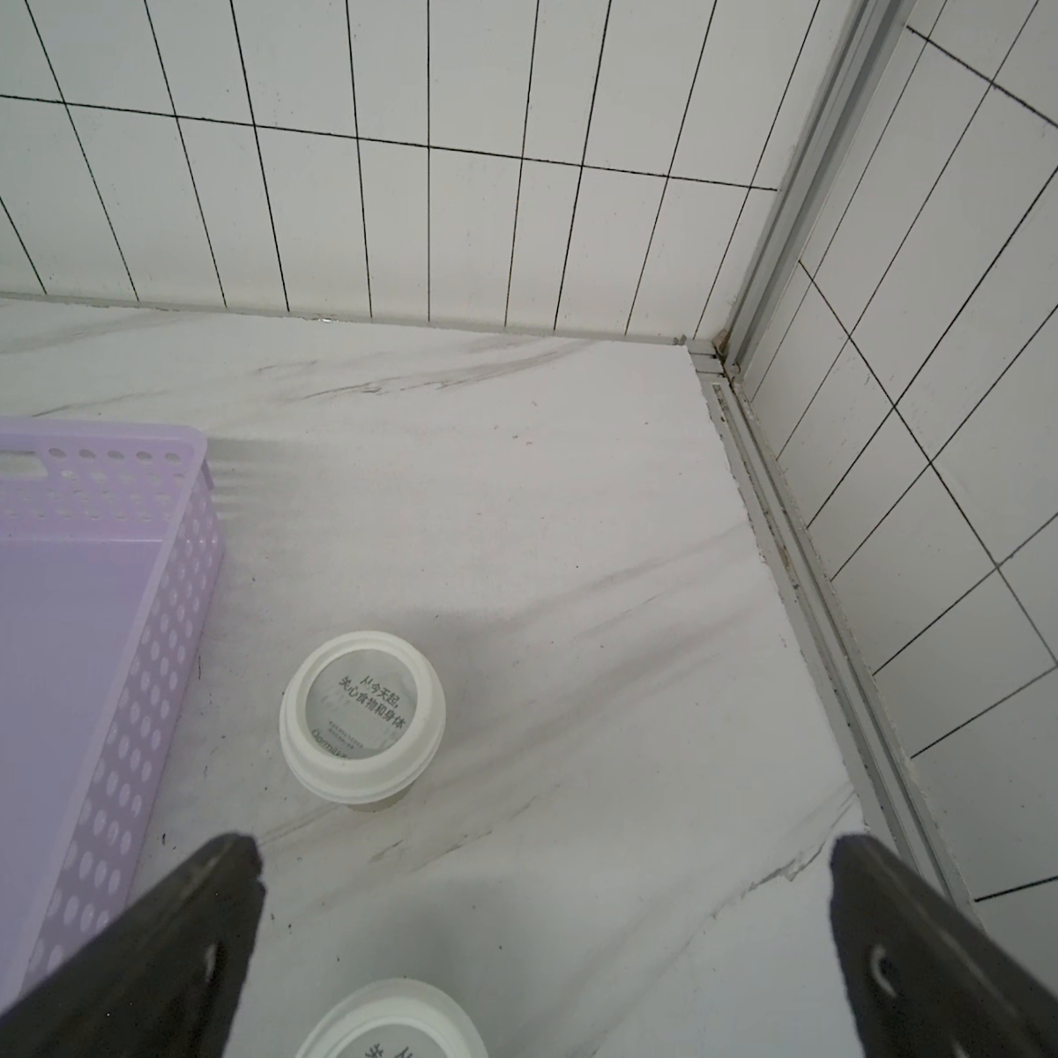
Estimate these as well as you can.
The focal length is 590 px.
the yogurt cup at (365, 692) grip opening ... 0.070 m
